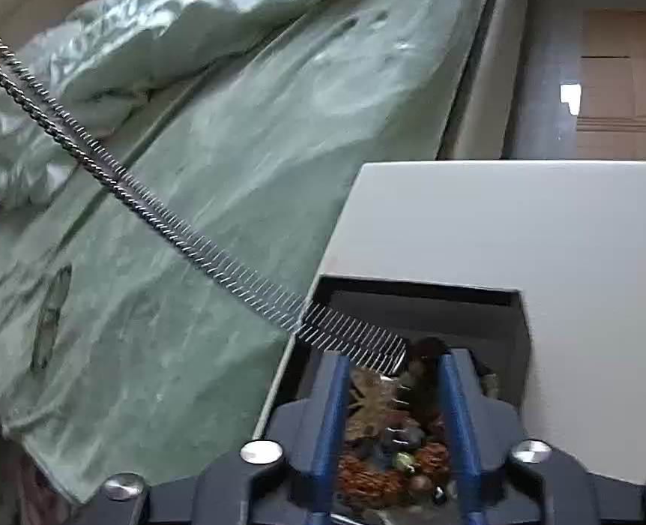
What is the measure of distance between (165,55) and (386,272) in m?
0.601

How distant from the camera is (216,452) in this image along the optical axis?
28.1 centimetres

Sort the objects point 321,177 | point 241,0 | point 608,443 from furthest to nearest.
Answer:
point 241,0 → point 321,177 → point 608,443

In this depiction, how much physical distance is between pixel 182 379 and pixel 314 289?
15.7 centimetres

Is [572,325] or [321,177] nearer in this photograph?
[572,325]

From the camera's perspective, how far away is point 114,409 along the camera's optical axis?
13.83 inches

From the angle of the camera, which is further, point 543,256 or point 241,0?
point 241,0

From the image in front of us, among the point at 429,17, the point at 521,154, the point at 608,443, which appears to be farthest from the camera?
the point at 521,154

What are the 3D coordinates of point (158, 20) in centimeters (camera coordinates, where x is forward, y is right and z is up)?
(68.4, -29.8, 40.7)

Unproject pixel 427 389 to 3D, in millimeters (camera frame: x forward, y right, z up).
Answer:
(205, 47, -59)

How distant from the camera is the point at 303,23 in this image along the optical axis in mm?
587

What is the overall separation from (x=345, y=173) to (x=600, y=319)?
9.21 inches

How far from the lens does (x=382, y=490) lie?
0.589 ft

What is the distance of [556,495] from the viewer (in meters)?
0.061

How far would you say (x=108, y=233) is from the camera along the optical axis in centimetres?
51.7

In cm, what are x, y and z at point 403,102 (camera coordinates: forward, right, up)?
(42.2, 7.5, 15.4)

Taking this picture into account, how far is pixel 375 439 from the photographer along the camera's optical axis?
0.205 m

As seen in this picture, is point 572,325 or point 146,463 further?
point 146,463

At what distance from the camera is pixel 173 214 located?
459 millimetres

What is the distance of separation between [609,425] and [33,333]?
60.1cm

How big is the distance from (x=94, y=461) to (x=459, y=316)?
0.321 metres

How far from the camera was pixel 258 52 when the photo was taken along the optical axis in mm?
615

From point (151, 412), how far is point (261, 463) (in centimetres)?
28.8
